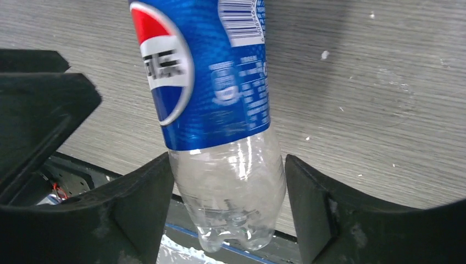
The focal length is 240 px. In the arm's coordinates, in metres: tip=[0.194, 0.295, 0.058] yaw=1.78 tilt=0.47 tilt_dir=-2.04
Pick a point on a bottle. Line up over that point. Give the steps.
Bottle: pixel (201, 37)
Where the gripper would land: (229, 159)
Error right in the image ≈ -0.004 m
Error up in the image ≈ 0.076 m
Image right, in the arm's axes = (cos(yaw), sin(yaw)) = (cos(1.78), sin(1.78)) = (-0.208, 0.978)
Image up, in the arm's axes = (-sin(yaw), cos(yaw)) = (-0.978, -0.208)
Move = error right * image right + error up * image up = -0.004 * (-0.208, 0.978) + 0.076 * (-0.978, -0.208) = (-0.073, -0.020) m
New position = tip + move = (0.194, 0.295) + (-0.073, -0.020) = (0.121, 0.275) m
Length of the move = sqrt((-0.073)^2 + (-0.020)^2) = 0.076 m
Lined up to begin with (within 0.02 m)? 0.076 >= 0.02, so no
